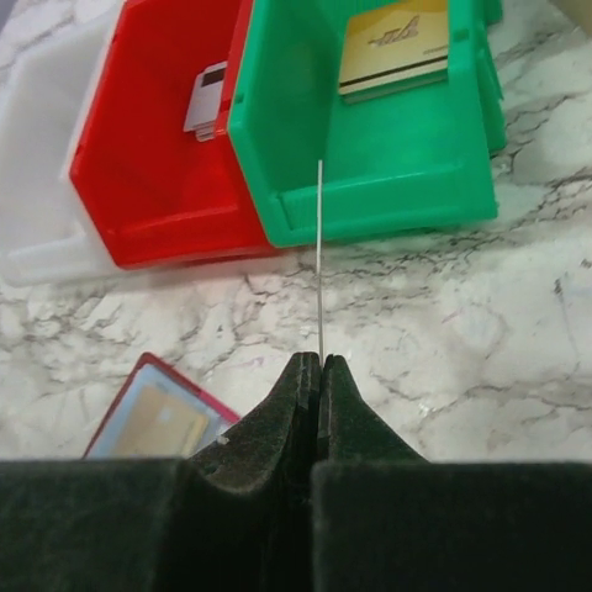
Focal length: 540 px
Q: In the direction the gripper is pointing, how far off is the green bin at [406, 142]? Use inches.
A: 7.2 in
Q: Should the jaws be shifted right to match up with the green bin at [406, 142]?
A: yes
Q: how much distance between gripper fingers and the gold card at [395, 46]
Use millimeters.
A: 244 mm
